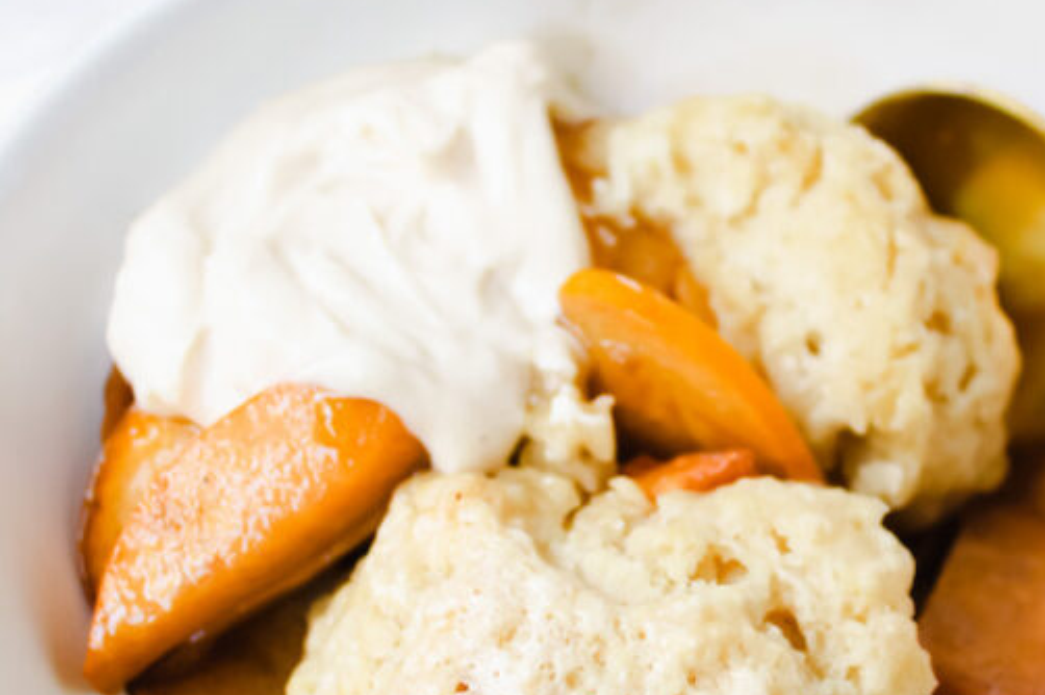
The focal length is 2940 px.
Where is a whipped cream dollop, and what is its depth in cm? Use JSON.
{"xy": [369, 256], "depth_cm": 37.6}
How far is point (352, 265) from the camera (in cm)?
37.6
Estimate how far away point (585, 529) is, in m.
0.364
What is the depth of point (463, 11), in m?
0.414
